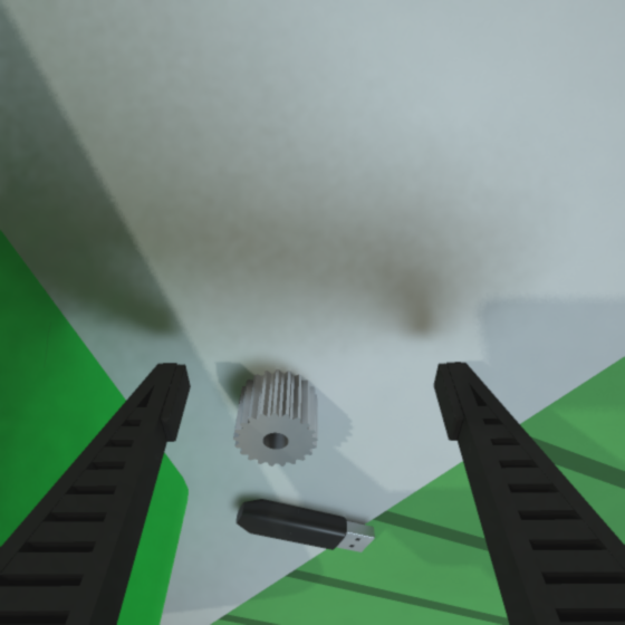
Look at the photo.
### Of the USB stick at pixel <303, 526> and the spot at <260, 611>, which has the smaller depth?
The USB stick at pixel <303, 526>.

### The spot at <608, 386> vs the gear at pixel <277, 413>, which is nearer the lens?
The gear at pixel <277, 413>.

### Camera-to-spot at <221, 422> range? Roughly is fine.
About 0.15 meters.

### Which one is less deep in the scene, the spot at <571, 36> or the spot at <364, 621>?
The spot at <571, 36>.

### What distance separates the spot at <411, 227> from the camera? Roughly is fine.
About 0.11 meters.

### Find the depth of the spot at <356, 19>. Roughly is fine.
About 0.08 meters.

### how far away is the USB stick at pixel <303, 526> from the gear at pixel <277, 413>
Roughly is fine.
About 0.07 meters.

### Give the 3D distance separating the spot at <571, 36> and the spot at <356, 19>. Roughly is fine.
About 0.04 meters.

